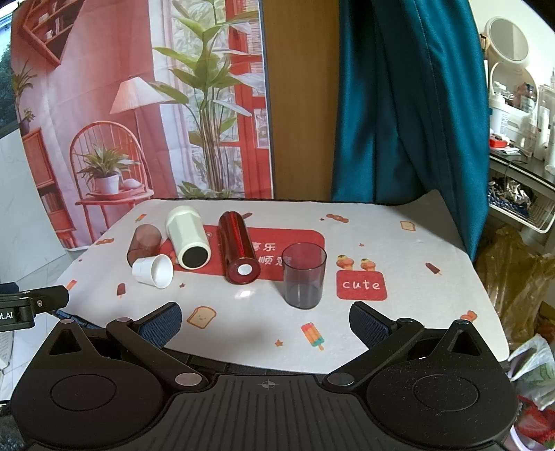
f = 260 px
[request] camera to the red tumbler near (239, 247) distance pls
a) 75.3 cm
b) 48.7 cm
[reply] b)
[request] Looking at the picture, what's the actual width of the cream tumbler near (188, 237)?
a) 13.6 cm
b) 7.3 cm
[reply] b)
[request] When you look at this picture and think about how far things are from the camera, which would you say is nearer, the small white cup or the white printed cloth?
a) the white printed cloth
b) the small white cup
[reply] b)
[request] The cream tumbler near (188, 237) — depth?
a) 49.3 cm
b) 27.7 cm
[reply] a)
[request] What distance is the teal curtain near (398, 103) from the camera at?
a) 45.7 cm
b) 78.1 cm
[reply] a)
